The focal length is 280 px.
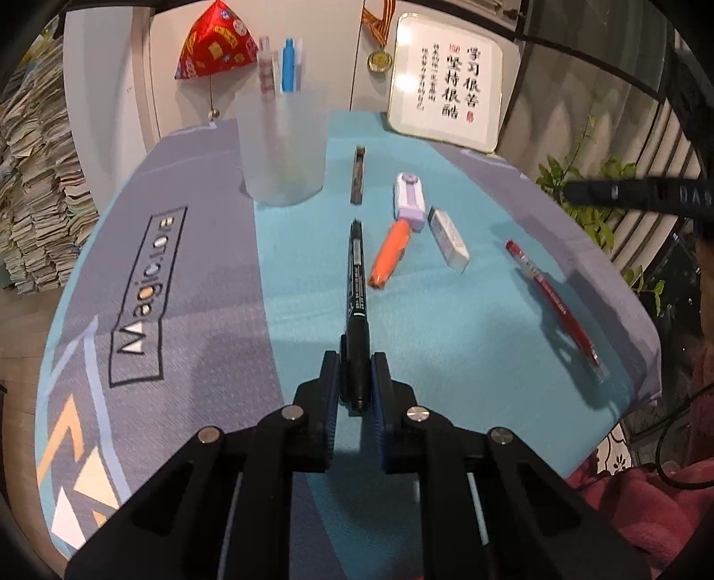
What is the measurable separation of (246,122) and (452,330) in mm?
199

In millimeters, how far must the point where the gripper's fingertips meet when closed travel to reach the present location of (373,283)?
52

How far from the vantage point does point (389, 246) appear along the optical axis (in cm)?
17.8

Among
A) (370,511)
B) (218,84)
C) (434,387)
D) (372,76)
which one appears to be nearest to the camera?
(370,511)

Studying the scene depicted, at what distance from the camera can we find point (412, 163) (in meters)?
0.300

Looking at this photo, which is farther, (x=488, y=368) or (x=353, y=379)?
(x=488, y=368)

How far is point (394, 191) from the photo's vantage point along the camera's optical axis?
23.5 centimetres

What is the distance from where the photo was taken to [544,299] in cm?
18.0

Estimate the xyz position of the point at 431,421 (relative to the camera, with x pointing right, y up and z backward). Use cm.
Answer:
(2.2, -4.0, -7.5)

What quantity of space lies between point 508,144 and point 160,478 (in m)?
1.136

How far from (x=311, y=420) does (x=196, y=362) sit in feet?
0.261

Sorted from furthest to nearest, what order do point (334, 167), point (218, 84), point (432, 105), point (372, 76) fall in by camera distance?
point (372, 76)
point (218, 84)
point (432, 105)
point (334, 167)

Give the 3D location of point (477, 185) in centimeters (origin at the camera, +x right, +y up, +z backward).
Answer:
(14.2, 12.7, -29.0)

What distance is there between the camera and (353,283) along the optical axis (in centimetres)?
15.6

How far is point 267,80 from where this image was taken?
0.129 m

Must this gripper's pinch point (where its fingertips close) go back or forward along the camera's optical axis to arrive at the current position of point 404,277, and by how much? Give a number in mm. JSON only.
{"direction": "forward", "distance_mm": 43}

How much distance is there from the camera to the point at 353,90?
56.9 centimetres

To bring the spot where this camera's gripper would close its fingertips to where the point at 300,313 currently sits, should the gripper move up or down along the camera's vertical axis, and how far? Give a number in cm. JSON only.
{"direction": "up", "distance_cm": 2.3}

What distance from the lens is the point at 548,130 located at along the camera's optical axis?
0.600m

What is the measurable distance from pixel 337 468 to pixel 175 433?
0.251ft

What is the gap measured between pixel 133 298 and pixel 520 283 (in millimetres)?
279

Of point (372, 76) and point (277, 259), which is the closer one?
point (277, 259)

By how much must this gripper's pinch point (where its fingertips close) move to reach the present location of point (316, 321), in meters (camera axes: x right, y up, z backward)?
(-0.023, 0.019, -0.014)

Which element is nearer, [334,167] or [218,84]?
[334,167]

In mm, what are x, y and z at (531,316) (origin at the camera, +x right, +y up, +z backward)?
(122, -18, -166)

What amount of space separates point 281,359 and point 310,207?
13.5 cm

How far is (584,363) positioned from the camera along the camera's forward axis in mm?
143
